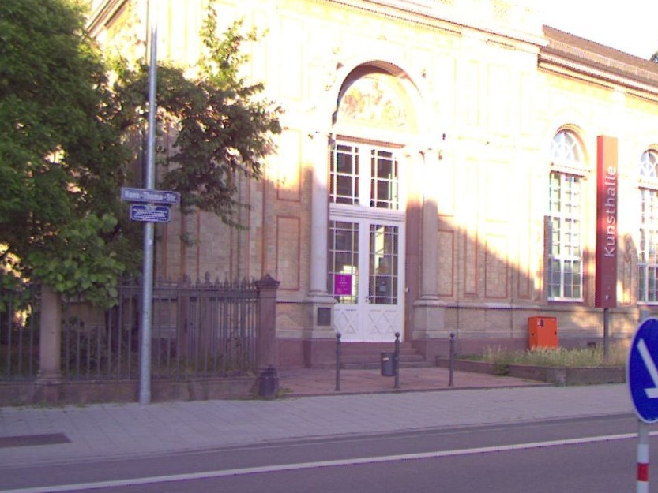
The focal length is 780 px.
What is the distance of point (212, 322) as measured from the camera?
1577cm

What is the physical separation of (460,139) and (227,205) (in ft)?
31.4

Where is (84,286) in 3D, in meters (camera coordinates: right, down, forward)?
(-3.87, 0.61, 12.16)

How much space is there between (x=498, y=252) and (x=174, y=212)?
33.7ft

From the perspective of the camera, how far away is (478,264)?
2302cm

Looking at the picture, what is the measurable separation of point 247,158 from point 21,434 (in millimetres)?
8128

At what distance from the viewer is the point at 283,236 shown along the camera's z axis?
1972cm

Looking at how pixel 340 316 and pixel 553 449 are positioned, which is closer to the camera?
pixel 553 449

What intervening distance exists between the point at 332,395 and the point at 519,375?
5.97 metres

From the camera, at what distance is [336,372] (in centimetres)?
1677

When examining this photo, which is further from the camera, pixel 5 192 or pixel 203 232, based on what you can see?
pixel 203 232

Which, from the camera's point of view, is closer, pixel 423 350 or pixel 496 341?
pixel 423 350

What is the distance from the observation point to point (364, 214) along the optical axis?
70.3 ft

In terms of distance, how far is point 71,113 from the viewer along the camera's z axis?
12.0 m

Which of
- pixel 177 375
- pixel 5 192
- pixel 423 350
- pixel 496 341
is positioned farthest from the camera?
pixel 496 341

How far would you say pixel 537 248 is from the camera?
2562 centimetres

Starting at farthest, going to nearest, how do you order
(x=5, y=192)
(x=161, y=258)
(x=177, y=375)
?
1. (x=161, y=258)
2. (x=177, y=375)
3. (x=5, y=192)

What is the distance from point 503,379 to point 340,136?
26.4ft

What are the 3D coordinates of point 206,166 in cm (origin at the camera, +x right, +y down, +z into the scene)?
(-242, -150, 1540)

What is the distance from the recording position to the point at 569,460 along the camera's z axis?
8325 millimetres

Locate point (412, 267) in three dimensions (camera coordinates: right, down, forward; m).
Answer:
(2.32, 0.57, 21.74)

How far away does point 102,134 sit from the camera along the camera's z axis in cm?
1348

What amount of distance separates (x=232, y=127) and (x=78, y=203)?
344 cm
